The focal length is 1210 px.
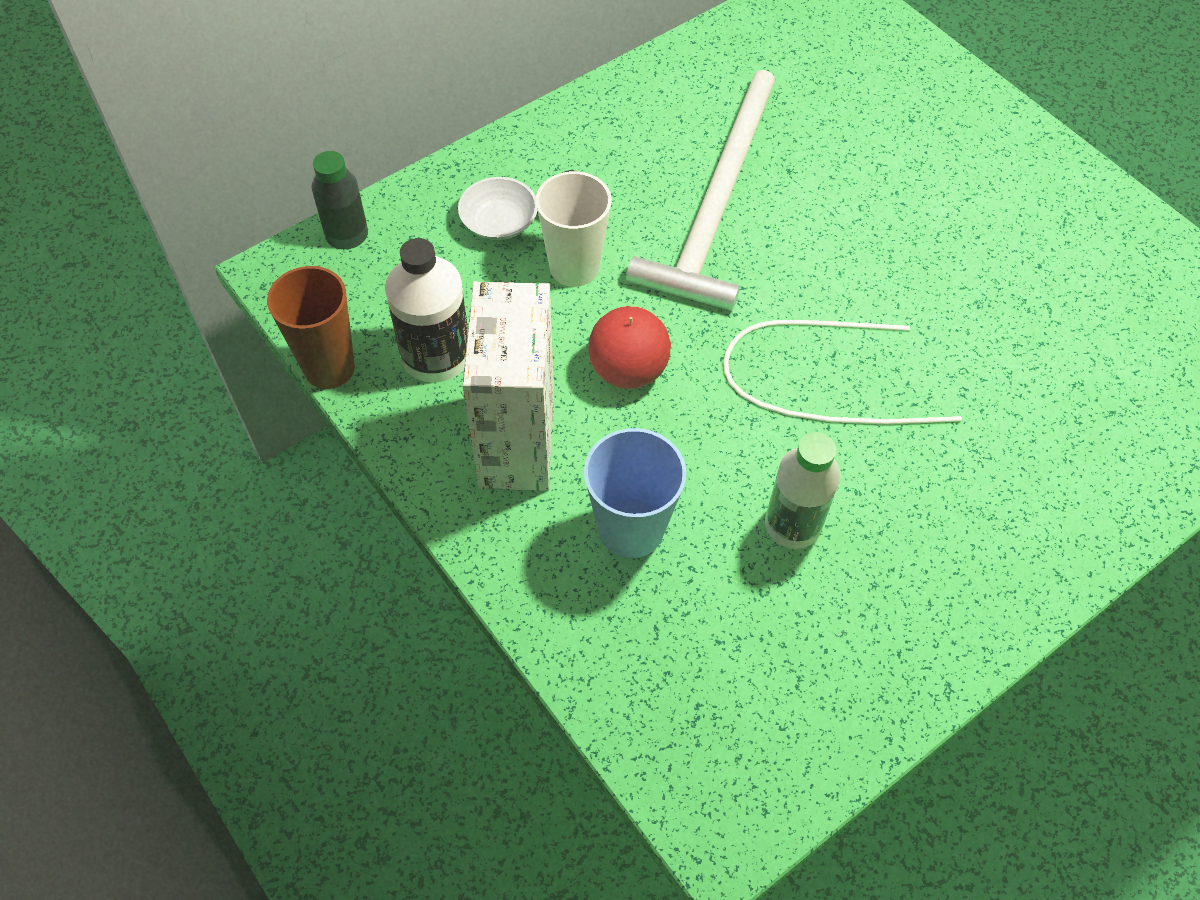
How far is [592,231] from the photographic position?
1.14 meters

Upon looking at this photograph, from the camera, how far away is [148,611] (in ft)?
5.61

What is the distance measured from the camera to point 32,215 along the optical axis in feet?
6.82

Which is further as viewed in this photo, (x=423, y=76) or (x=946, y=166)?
(x=423, y=76)

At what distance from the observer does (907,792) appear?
62.60 inches

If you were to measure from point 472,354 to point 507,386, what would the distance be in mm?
42

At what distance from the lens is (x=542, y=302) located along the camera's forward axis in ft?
3.26

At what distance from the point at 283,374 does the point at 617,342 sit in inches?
30.21

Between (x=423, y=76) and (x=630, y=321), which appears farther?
(x=423, y=76)

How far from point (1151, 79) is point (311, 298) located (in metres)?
1.83

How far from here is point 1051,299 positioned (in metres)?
1.21

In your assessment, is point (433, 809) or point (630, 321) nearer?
point (630, 321)

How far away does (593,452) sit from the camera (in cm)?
99.9

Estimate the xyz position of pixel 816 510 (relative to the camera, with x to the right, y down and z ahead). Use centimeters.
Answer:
(18.0, 5.0, 100.9)

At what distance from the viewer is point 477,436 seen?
3.339 ft

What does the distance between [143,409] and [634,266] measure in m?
1.01

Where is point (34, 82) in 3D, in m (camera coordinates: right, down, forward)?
(-1.045, -0.679, 2.242)
